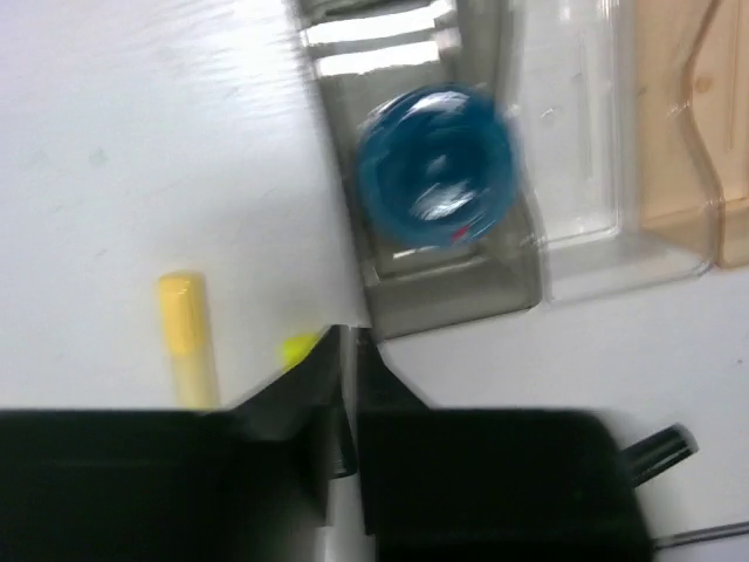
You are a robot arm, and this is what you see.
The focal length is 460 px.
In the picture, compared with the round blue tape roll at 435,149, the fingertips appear lower.
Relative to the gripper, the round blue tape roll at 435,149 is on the right.
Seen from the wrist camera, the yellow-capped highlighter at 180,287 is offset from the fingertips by 0.099 metres to the left.
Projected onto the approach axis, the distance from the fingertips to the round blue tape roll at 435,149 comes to 0.073 metres.
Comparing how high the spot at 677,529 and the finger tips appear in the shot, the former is lower.
